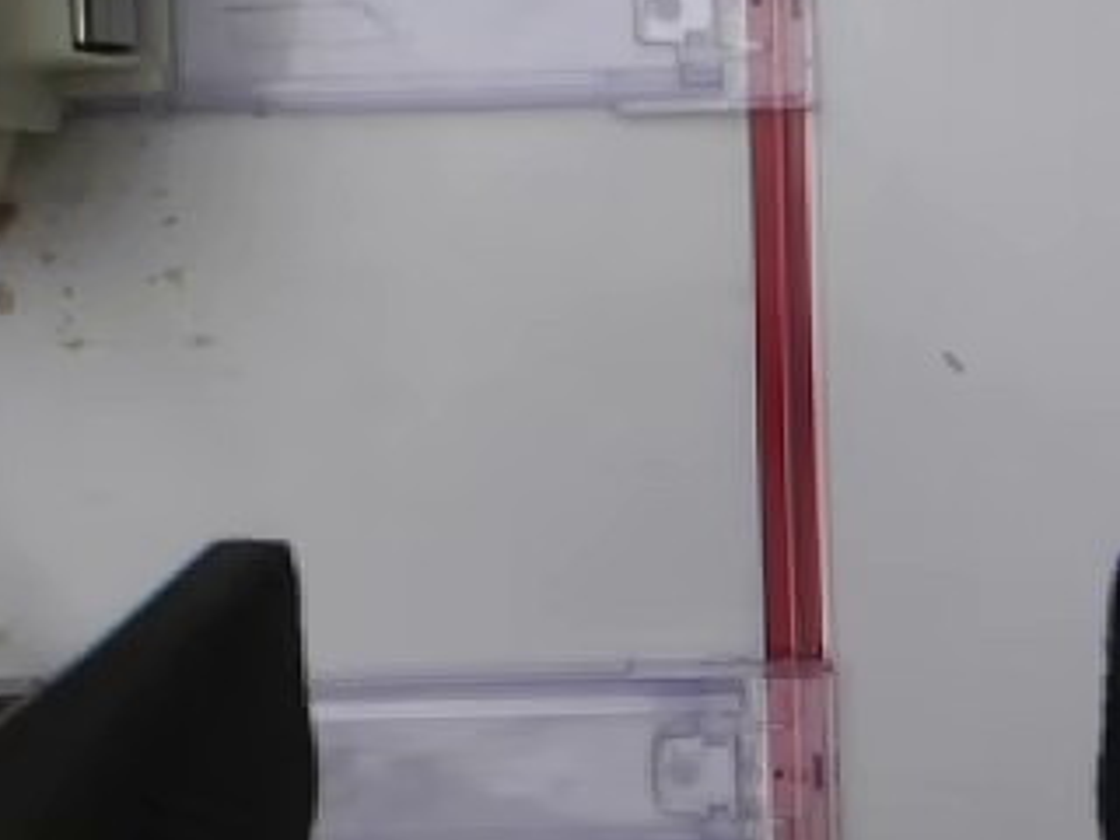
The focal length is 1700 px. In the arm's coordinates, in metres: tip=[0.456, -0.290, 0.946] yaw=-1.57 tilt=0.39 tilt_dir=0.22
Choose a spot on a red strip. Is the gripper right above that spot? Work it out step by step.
Red strip: pixel (789, 453)
Spot straight below the gripper: (789, 394)
Offset right in the image ≈ 0.000 m
Offset up in the image ≈ -0.011 m
Image right, in the arm's axes = (cos(yaw), sin(yaw)) = (cos(-1.57), sin(-1.57)) = (0.001, -1.000)
Image up, in the arm's axes = (-sin(yaw), cos(yaw)) = (1.000, 0.001)
Move = offset right × image right + offset up × image up = 0.000 × (0.001, -1.000) + (-0.011) × (1.000, 0.001) = (-0.011, 0.000) m
Goal = tip + move = (0.456, -0.290) + (-0.011, 0.000) = (0.445, -0.290) m
Distance to move = √((-0.011)² + 0.000²) = 0.011 m
Lined up (within 0.02 m)? 0.011 < 0.02, so yes
